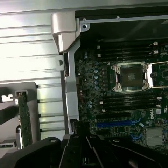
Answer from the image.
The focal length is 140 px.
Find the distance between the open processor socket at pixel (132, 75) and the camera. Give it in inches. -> From the lens, the open processor socket at pixel (132, 75) is about 14.2 inches away.
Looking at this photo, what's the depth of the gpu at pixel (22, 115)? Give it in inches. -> In camera coordinates, the gpu at pixel (22, 115) has a depth of 11.2 inches.
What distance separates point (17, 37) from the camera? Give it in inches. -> Looking through the camera, point (17, 37) is about 13.8 inches away.
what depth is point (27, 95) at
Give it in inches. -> From the viewpoint of this photo, point (27, 95) is 12.4 inches away.
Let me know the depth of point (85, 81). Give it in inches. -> Seen from the camera, point (85, 81) lies at a depth of 13.8 inches.
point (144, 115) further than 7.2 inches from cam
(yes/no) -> yes
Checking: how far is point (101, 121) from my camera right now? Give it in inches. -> Point (101, 121) is at a depth of 14.0 inches.
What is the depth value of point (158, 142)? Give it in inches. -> The camera's distance to point (158, 142) comes out to 14.4 inches.
